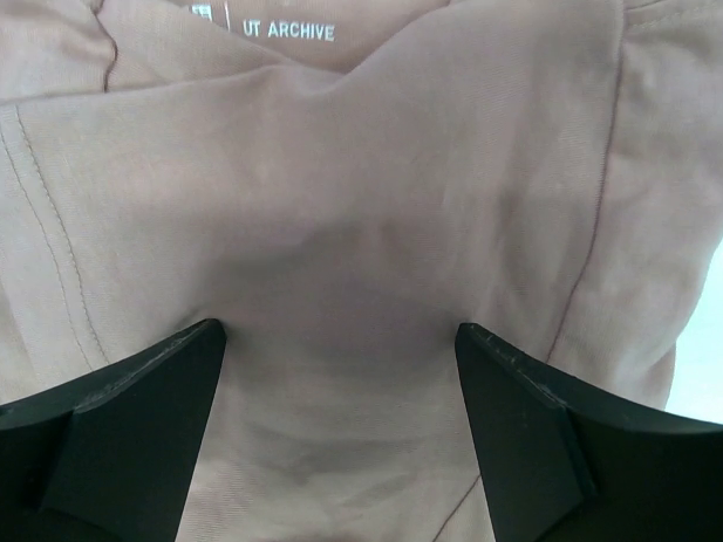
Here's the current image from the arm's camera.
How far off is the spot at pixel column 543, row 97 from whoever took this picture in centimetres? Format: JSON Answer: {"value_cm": 14.0}
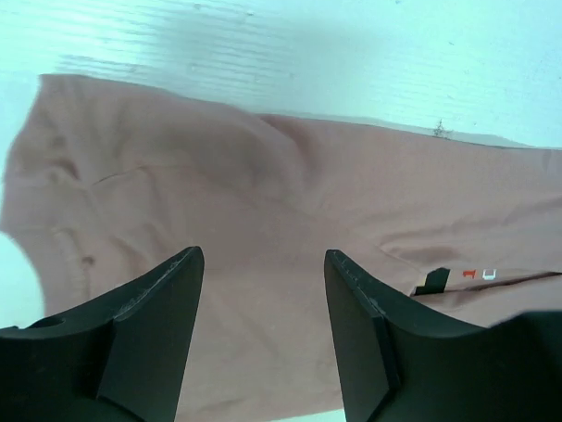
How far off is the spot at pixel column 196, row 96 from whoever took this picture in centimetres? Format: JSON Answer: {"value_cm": 19.7}
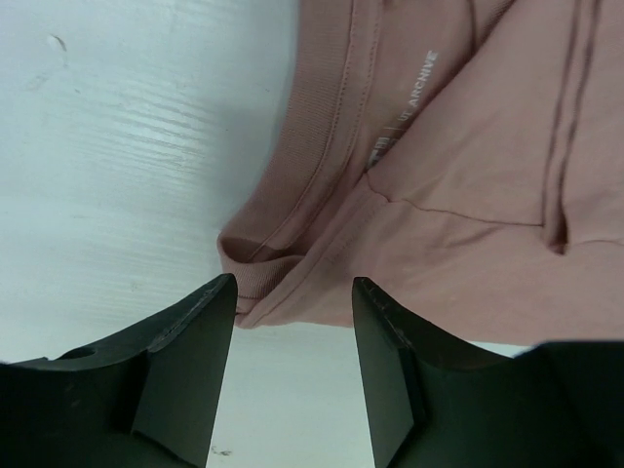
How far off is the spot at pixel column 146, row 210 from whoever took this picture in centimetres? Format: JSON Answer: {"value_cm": 16.3}
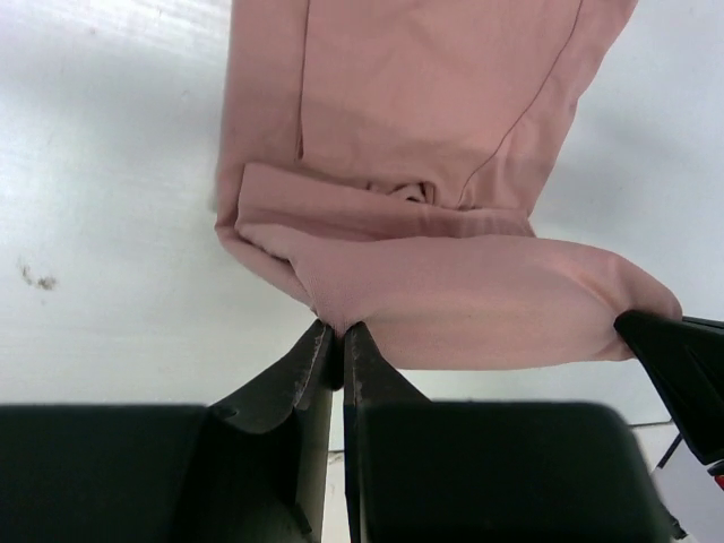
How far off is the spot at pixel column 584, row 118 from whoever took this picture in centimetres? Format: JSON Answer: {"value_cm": 34.5}
